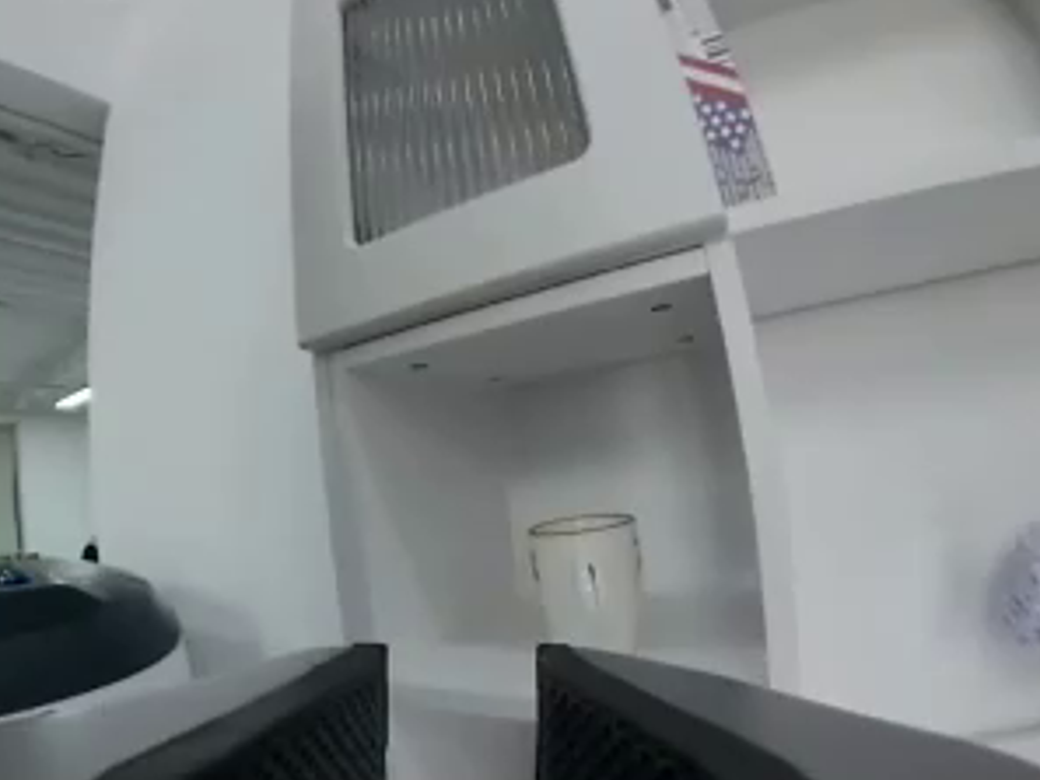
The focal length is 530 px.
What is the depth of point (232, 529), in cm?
82.8
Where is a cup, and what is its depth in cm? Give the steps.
Pixel: (583, 578)
Endpoints: (530, 580), (639, 580)
Span in pixels = 639 − 530 = 109 px
Actual span ≈ 7.5 cm
Distance = focal length × actual span / span in pixels = 530 × 7.5 / 109 = 36.5 cm
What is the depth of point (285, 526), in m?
0.757
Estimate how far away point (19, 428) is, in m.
4.888
